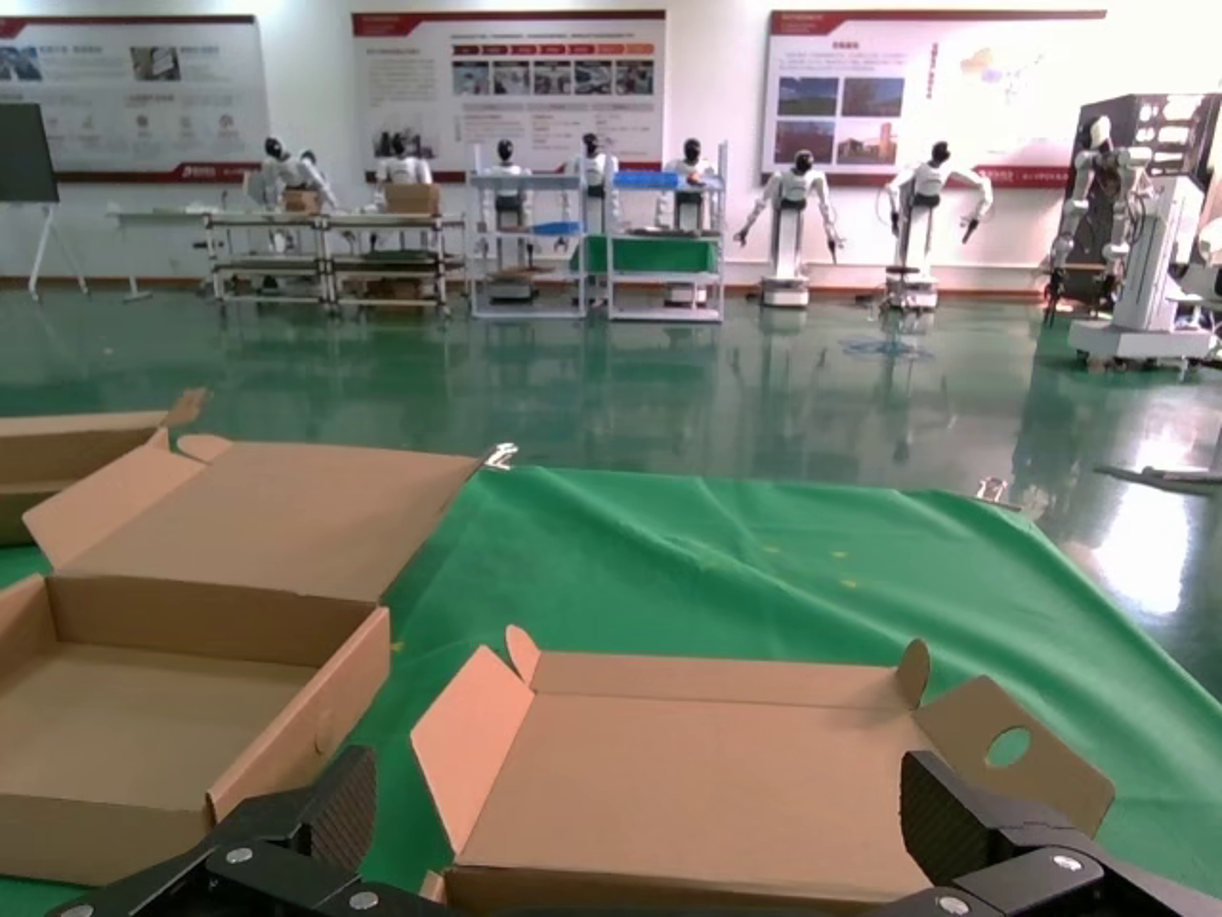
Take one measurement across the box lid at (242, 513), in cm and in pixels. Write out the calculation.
True span ≈ 27.3 cm
Opposite edges: (54, 497), (432, 530)
Apparent span = √((432 − 54)² + (530 − 497)²) = 379 px
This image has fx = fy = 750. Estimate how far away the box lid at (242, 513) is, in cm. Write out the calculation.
Depth = focal length × true span ÷ apparent span = 750 × 27.3 ÷ 379 = 54.0 cm
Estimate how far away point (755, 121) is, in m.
5.784
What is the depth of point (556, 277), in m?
5.993
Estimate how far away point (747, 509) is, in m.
0.771
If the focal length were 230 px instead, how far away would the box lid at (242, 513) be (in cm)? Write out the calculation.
Depth = focal length × true span ÷ apparent span = 230 × 27.3 ÷ 379 = 16.6 cm
